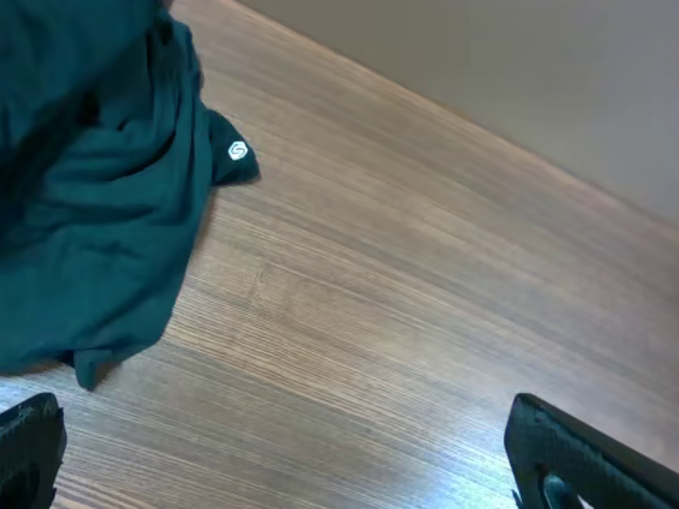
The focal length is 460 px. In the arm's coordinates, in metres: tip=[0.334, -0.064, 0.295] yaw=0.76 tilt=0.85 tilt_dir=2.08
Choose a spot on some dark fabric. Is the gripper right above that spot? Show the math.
Dark fabric: pixel (36, 143)
Spot straight below the gripper: (184, 421)
Error right in the image ~ -0.124 m
Error up in the image ~ 0.180 m
Image right, in the arm's axes = (cos(yaw), sin(yaw)) = (cos(0.76), sin(0.76)) = (0.725, 0.689)
Image up, in the arm's axes = (-sin(yaw), cos(yaw)) = (-0.689, 0.725)
Move = error right * image right + error up * image up = -0.124 * (0.725, 0.689) + 0.180 * (-0.689, 0.725) = (-0.214, 0.045) m
Goal = tip + move = (0.334, -0.064) + (-0.214, 0.045) = (0.120, -0.019) m
Distance to move = sqrt((-0.214)**2 + 0.045**2) = 0.219 m
Lined up (within 0.02 m)? 0.219 >= 0.02, so no
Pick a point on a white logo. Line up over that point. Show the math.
White logo: pixel (239, 149)
Spot straight below the gripper: (184, 421)
Error right in the image ~ 0.029 m
Error up in the image ~ 0.250 m
Image right, in the arm's axes = (cos(yaw), sin(yaw)) = (cos(0.76), sin(0.76)) = (0.725, 0.689)
Image up, in the arm's axes = (-sin(yaw), cos(yaw)) = (-0.689, 0.725)
Move = error right * image right + error up * image up = 0.029 * (0.725, 0.689) + 0.250 * (-0.689, 0.725) = (-0.151, 0.201) m
Goal = tip + move = (0.334, -0.064) + (-0.151, 0.201) = (0.183, 0.137) m
Distance to move = sqrt((-0.151)**2 + 0.201**2) = 0.251 m
Lined up already (within 0.02 m)? 0.251 >= 0.02, so no
